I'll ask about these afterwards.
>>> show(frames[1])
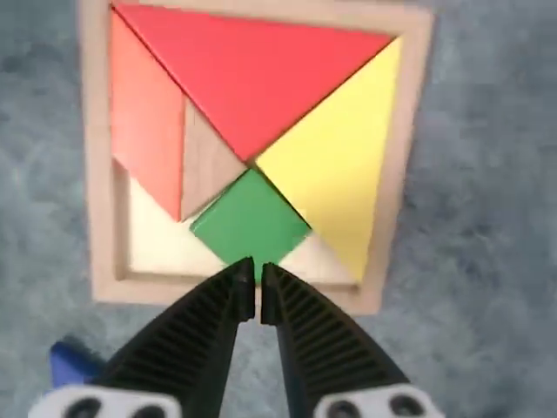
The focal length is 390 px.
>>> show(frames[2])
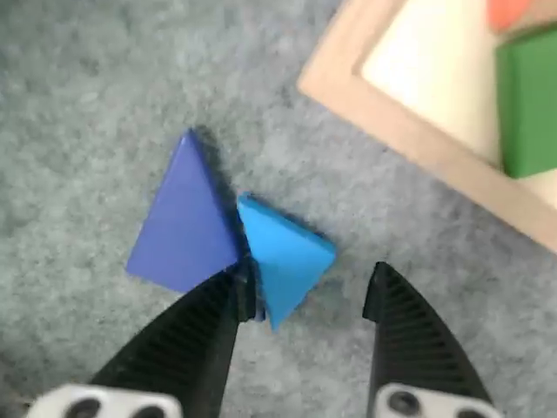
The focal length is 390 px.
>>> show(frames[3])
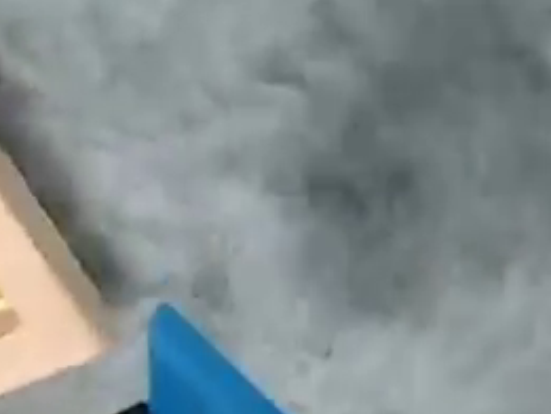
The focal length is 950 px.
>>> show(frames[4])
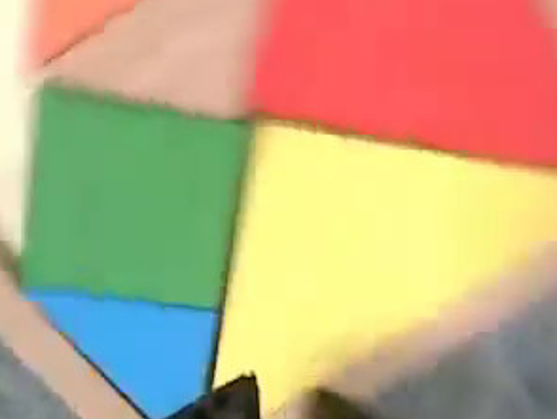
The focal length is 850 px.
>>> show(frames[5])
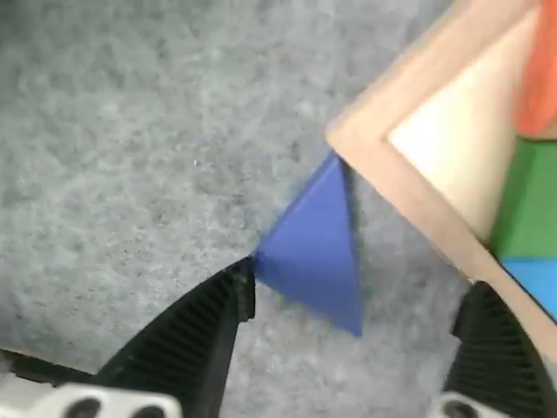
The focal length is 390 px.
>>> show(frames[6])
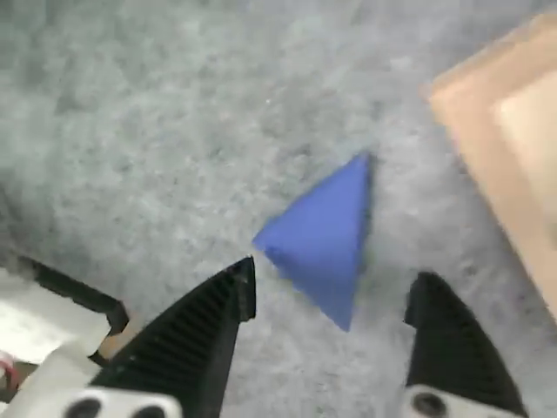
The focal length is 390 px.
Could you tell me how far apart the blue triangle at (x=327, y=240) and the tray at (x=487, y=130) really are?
It comes to 5.3 centimeters.
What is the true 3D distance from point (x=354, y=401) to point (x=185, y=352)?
~11.8 centimeters
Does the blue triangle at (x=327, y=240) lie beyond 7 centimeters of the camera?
Yes
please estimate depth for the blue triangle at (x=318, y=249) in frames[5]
11.8 centimeters.
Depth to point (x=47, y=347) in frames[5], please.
About 16.1 centimeters.
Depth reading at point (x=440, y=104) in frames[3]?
Looks like 13.3 centimeters.
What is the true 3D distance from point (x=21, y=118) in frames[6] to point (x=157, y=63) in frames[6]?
Best guess: 5.2 centimeters.
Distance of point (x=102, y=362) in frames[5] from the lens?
16.3 centimeters from the camera.
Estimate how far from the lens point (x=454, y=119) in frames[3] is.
About 13.4 centimeters from the camera.
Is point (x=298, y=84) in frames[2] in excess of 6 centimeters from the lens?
Yes
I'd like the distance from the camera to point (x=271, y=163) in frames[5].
Looks like 11.6 centimeters.
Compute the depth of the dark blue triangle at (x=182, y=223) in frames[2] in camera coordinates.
11.1 centimeters from the camera.
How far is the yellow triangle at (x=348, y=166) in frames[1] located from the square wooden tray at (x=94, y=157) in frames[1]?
Just about 9.6 centimeters.
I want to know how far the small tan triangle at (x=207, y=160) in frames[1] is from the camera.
14.8 centimeters.
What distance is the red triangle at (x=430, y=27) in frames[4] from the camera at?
Roughly 14.2 centimeters from the viewpoint.
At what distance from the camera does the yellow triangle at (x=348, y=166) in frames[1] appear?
About 15.2 centimeters.
